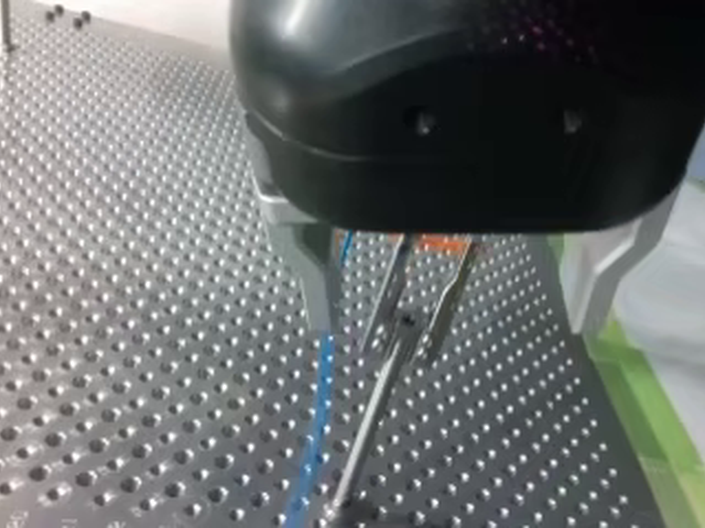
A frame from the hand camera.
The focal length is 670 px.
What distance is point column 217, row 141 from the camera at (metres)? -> 0.637 metres
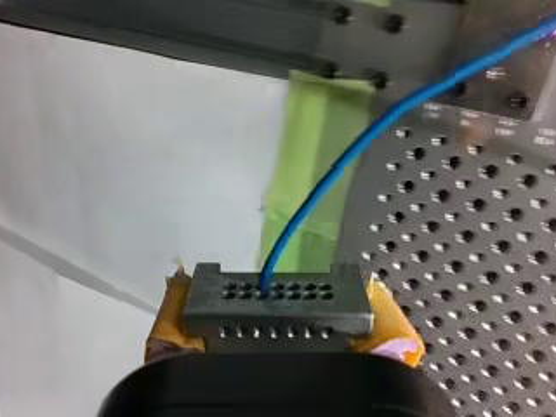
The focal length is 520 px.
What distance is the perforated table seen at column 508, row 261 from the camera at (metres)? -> 0.301 metres
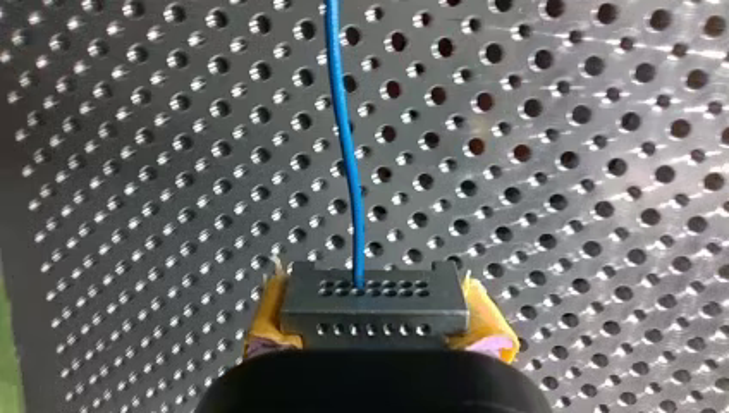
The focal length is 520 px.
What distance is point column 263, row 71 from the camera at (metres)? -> 0.239 metres
